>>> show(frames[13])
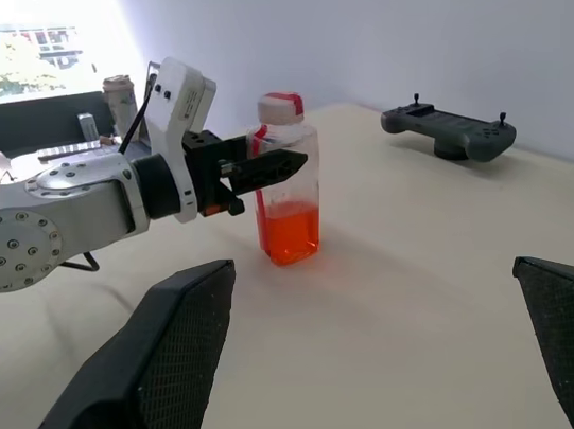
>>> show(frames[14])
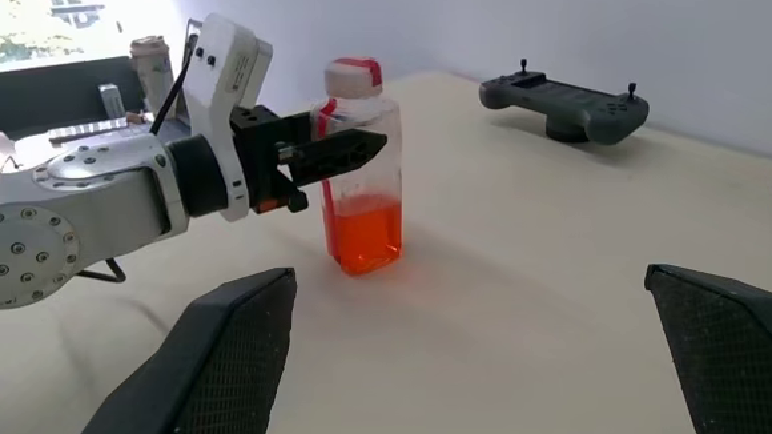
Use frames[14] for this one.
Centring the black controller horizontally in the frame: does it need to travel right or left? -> left
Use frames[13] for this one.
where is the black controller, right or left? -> right
